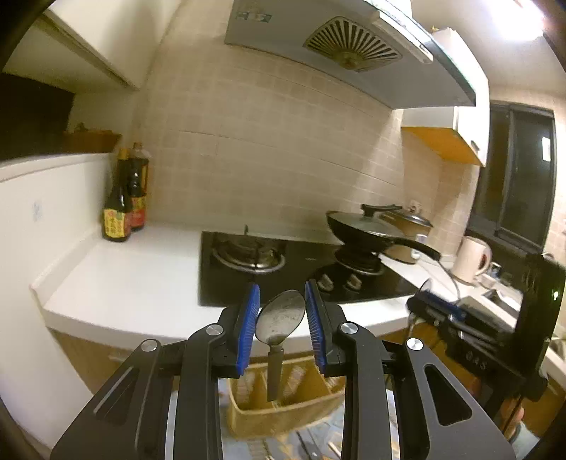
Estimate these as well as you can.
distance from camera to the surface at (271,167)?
Maybe 82.7cm.
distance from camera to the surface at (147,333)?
Maybe 27.0cm.
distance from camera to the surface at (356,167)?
Maybe 94.5cm.
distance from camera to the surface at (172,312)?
Maybe 33.6cm.
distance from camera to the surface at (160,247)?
Maybe 55.0cm.
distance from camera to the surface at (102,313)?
Maybe 26.1cm.
